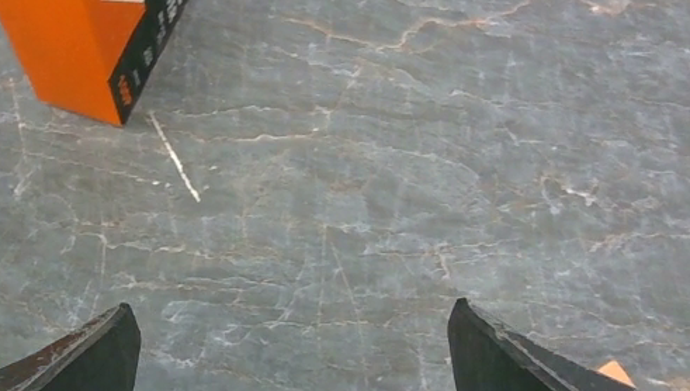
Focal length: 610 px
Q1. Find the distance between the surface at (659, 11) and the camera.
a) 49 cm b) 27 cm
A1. a)

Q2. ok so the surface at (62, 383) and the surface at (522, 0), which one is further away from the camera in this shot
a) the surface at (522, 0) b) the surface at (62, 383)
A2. a)

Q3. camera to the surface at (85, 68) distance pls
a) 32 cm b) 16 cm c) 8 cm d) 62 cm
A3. a)

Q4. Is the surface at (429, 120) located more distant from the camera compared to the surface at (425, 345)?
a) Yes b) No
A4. a)

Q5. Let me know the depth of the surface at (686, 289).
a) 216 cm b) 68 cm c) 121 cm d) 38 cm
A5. d)

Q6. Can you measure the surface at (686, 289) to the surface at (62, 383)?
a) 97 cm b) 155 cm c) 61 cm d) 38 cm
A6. d)

